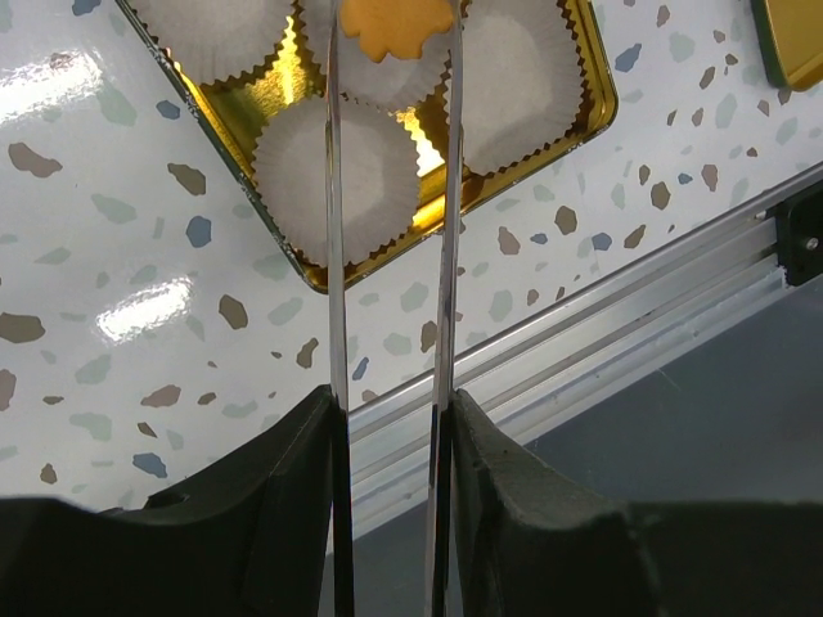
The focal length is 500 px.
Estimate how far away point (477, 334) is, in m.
0.319
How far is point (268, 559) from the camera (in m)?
0.069
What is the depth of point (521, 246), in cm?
30.7
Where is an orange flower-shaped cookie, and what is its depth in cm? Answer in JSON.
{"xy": [396, 26], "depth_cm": 22.2}
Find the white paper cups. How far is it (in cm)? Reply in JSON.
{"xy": [318, 174], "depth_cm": 22.8}
